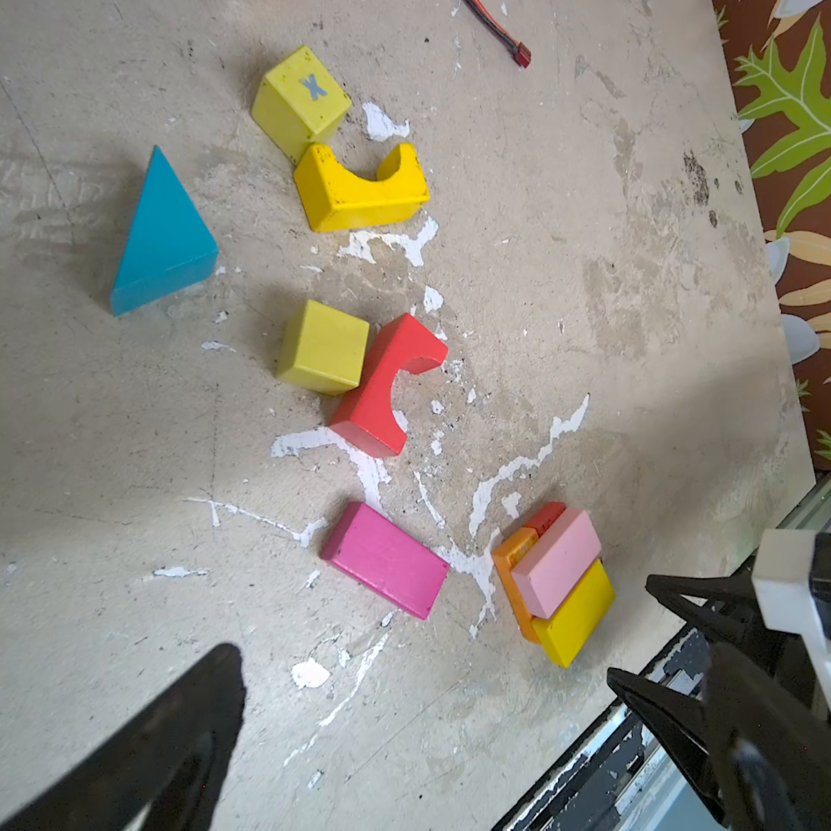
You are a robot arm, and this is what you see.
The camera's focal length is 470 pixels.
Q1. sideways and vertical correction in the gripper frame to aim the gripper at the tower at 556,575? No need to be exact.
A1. 51 mm right / 115 mm down

